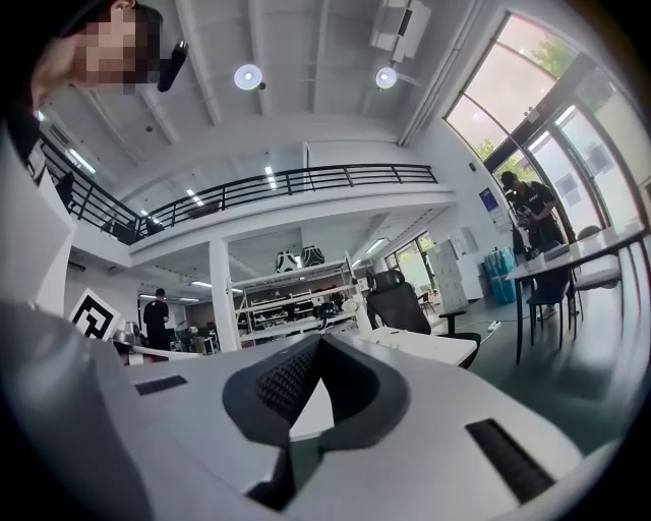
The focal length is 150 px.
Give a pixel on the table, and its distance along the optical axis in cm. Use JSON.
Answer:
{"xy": [431, 347], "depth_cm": 45.9}

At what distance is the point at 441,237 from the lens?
372.6cm

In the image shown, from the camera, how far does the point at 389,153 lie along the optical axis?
3.73 m

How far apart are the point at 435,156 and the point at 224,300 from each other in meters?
5.81

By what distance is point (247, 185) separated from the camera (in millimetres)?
2903

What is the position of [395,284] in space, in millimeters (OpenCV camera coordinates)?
(635, 241, 1292)

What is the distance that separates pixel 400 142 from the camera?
3809 mm

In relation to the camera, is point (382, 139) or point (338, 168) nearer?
point (338, 168)

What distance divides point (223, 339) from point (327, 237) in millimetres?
3174

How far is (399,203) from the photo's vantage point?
2.78m

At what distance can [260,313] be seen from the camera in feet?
21.58

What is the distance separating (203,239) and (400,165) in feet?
15.34

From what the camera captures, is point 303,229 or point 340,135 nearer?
point 303,229

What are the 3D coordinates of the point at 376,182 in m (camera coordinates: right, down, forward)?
(1.199, -1.718, 3.198)

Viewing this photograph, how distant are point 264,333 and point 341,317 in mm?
1220

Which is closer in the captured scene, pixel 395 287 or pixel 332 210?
pixel 395 287

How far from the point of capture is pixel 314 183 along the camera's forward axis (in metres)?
3.05

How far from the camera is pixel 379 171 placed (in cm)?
326.9
